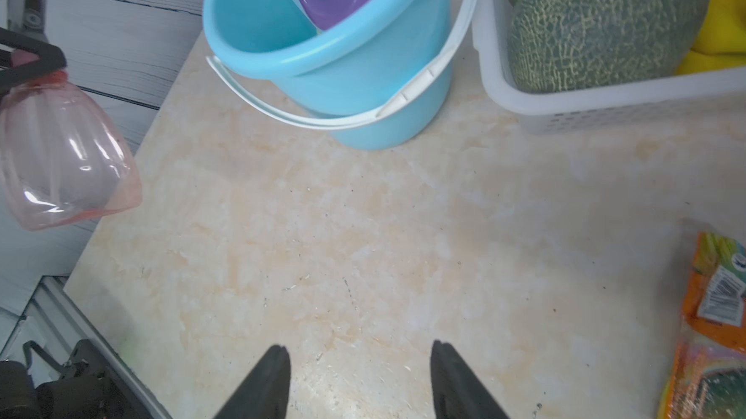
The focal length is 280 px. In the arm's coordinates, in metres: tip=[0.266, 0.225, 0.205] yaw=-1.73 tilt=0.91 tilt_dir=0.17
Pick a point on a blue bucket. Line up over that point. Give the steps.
Blue bucket: pixel (359, 73)
Where the gripper would land: (444, 322)
Gap right in the image ≈ -0.023 m
Gap up in the image ≈ 0.155 m
Image right, in the arm's axes = (cos(yaw), sin(yaw)) = (cos(-1.73), sin(-1.73)) = (-0.159, -0.987)
Image up, in the arm's axes = (-sin(yaw), cos(yaw)) = (0.987, -0.159)
Move = gap right × image right + gap up × image up = -0.023 × (-0.159, -0.987) + 0.155 × (0.987, -0.159) = (0.157, -0.002) m
New position = tip + move = (0.266, 0.225) + (0.157, -0.002) = (0.423, 0.223) m
Distance to move = √(0.157² + (-0.002)²) = 0.157 m
Lined up before moving (within 0.02 m)? 0.157 ≥ 0.02, so no
